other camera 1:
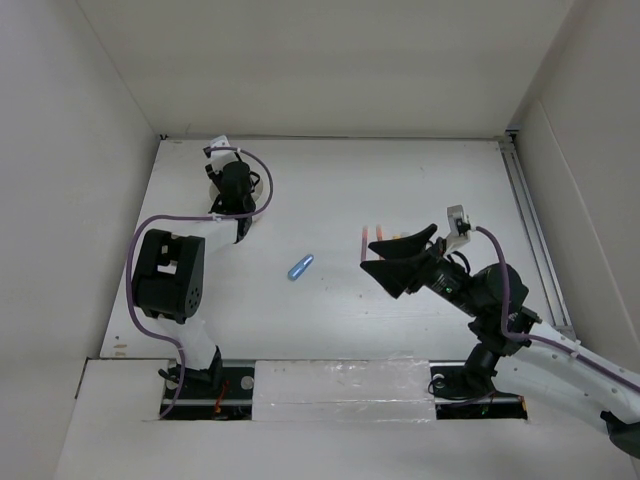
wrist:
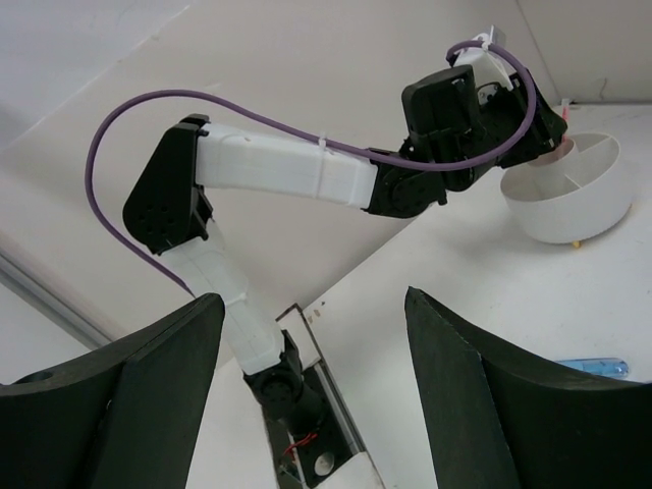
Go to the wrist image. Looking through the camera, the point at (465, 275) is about 62.9 cm away.
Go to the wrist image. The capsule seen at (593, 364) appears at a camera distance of 39.9 cm.
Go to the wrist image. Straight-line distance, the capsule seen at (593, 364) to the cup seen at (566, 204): 19.7 cm.
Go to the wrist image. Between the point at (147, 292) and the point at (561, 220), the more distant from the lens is the point at (147, 292).
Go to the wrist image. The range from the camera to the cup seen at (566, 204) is 49.2 cm.
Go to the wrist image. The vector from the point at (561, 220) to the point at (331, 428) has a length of 41.2 cm.
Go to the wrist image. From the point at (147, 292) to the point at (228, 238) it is 18.2 cm.
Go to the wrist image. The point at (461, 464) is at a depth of 8.9 cm.
